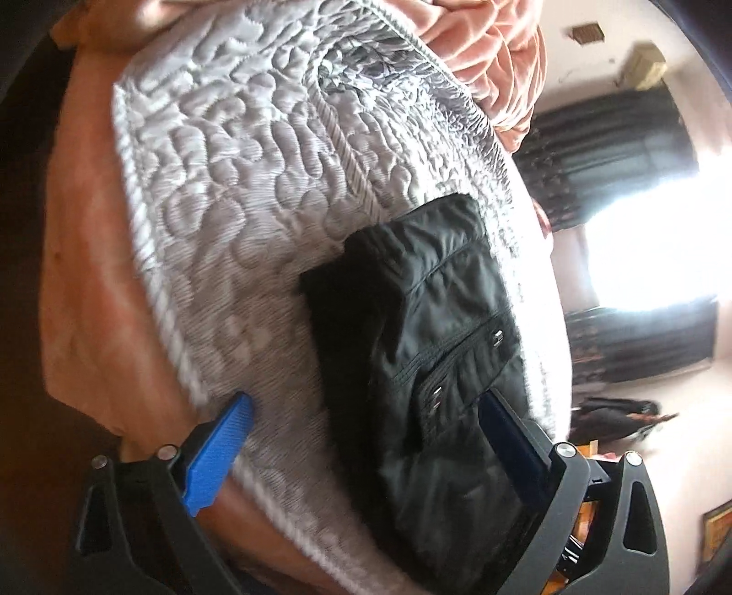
Question: How far off is the spot at pixel 288,235 from the spot at pixel 415,113? I need it in centimeters.
Answer: 25.3 cm.

Question: The spot at pixel 246,105 and the spot at pixel 571,416: which is further from the camera?
Answer: The spot at pixel 571,416.

Question: From the camera, how far is the spot at pixel 582,188? I need it in centimeters.
Answer: 208.8 cm.

Question: Depth of the spot at pixel 325,441 from the viewer? I need it in centimeters.
Answer: 13.3 cm.

Question: Out of the spot at pixel 288,235 and the spot at pixel 415,113, which one is the farther away?
Answer: The spot at pixel 415,113.

